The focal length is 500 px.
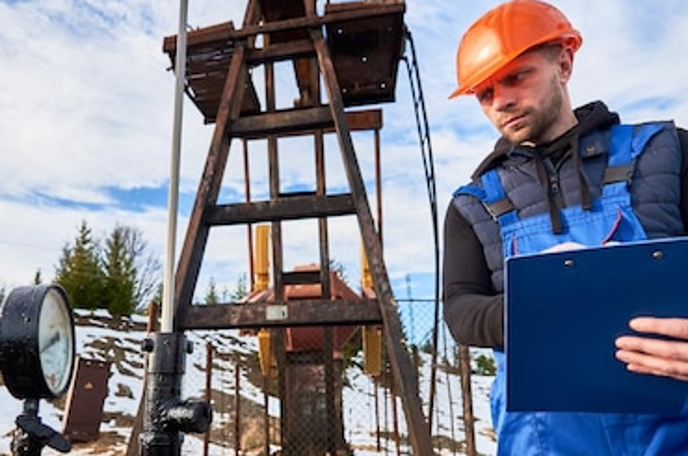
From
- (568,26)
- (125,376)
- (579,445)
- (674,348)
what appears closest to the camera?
(674,348)

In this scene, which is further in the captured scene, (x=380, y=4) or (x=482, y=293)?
(x=380, y=4)

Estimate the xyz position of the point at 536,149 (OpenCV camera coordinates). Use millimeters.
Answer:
(805, -320, 2293)

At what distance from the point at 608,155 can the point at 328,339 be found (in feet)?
13.3

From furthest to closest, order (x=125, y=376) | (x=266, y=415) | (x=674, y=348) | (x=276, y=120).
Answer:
(x=125, y=376)
(x=266, y=415)
(x=276, y=120)
(x=674, y=348)

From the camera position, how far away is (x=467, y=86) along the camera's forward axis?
234cm

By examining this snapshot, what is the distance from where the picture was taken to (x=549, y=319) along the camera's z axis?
1.49 metres

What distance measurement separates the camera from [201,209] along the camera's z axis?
405 cm

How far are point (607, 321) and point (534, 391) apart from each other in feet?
1.05

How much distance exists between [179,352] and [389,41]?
4019mm

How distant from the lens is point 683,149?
7.07 feet

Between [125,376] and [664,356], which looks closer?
[664,356]

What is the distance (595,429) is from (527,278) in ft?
2.98

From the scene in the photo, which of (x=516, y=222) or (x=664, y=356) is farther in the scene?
(x=516, y=222)

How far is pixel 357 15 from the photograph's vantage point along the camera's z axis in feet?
14.9

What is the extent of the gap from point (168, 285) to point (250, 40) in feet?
11.9

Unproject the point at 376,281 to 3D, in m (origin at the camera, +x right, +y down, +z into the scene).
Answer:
(0.23, 0.43, 3.91)

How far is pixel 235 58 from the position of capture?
467 centimetres

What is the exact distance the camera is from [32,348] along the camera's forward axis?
1039 millimetres

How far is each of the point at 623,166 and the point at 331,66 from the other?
116 inches

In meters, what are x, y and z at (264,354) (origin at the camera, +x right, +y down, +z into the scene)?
(-1.07, 1.68, 6.34)

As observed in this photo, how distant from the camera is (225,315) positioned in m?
3.73

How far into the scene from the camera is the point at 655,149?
6.95 ft
